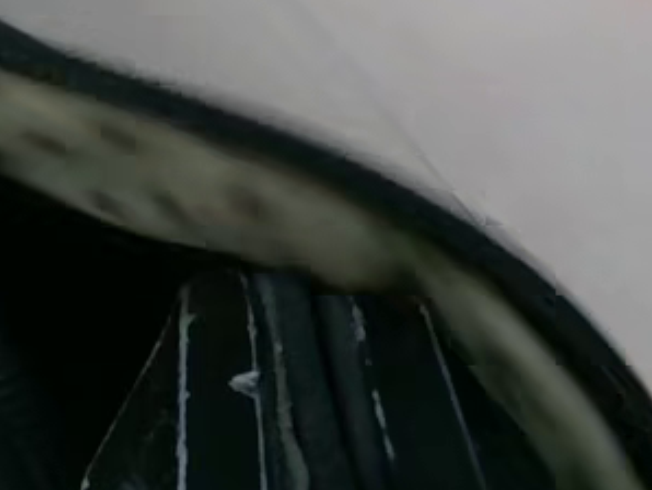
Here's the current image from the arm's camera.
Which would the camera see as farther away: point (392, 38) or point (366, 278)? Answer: point (392, 38)
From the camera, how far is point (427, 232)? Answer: 7.5 centimetres
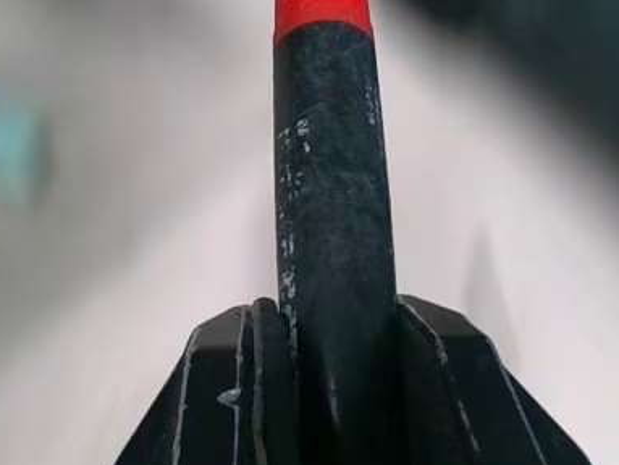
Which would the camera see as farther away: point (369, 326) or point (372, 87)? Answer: point (372, 87)
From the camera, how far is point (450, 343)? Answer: 7.5 centimetres
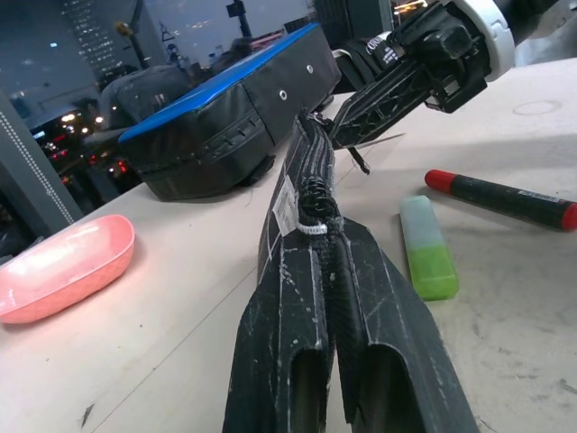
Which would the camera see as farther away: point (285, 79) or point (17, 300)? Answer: point (285, 79)
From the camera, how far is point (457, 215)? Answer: 27.7 centimetres
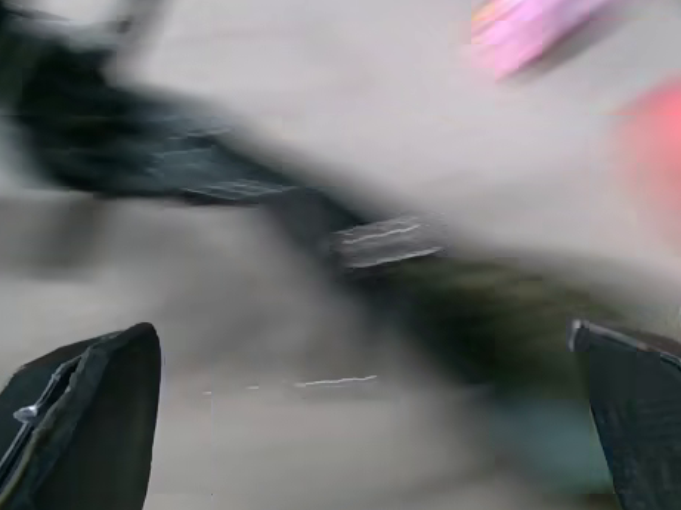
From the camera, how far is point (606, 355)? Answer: 9.3 centimetres
